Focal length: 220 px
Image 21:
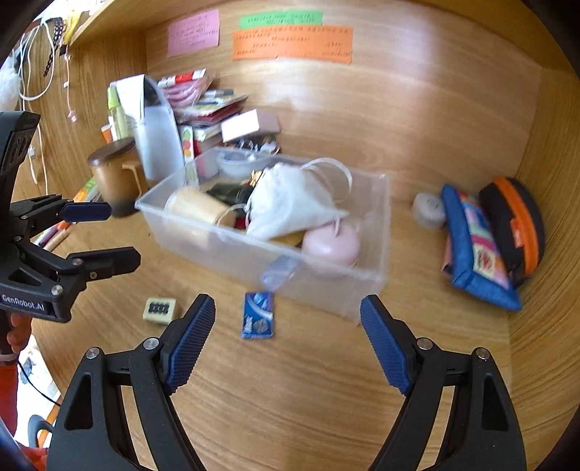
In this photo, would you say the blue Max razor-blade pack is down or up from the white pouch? down
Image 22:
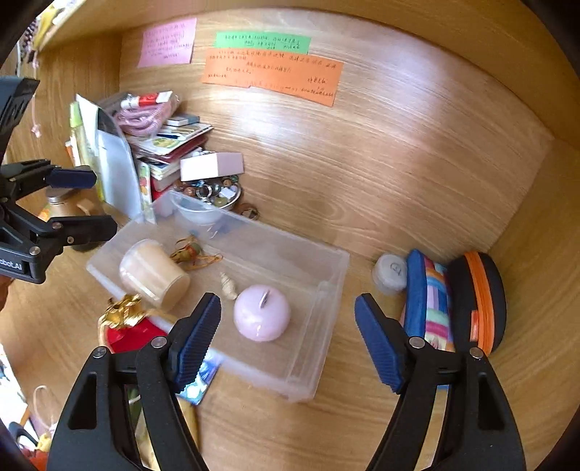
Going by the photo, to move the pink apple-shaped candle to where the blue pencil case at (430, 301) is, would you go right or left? right
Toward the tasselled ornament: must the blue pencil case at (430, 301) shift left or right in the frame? left
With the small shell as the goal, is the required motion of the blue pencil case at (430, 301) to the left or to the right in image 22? left
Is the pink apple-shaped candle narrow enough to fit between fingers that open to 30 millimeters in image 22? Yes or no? no
